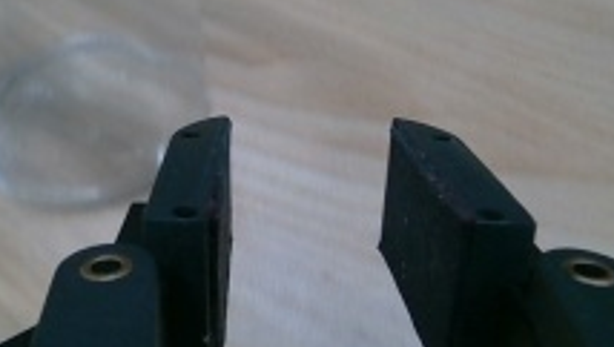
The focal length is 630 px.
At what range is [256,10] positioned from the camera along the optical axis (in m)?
0.234

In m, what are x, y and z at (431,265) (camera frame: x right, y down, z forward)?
(0.017, 0.012, 0.086)

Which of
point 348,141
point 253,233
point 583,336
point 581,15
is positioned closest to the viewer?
point 583,336

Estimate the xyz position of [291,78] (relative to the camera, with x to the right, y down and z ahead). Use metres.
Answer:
(-0.006, -0.032, 0.210)

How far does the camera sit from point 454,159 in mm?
92

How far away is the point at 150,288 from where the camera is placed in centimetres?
6.6

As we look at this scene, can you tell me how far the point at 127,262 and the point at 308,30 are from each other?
0.171 m

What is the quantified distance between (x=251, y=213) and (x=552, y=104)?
105 mm

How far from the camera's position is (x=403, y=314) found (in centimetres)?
15.8

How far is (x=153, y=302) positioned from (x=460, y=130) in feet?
0.496

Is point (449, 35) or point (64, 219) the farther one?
point (449, 35)

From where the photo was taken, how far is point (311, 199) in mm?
179

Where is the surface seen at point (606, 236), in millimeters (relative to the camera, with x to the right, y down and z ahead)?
(80, 17, 175)

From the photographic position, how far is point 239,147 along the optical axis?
0.190 meters

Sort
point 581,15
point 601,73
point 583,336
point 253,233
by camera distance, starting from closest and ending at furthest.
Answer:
point 583,336, point 253,233, point 601,73, point 581,15

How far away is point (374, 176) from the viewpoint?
185 millimetres

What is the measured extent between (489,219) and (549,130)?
135 mm

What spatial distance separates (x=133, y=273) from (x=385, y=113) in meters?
0.144

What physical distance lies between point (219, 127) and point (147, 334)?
48 millimetres

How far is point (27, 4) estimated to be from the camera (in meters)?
0.126

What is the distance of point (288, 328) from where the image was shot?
154 mm

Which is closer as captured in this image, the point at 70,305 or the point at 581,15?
the point at 70,305

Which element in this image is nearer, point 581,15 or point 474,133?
point 474,133
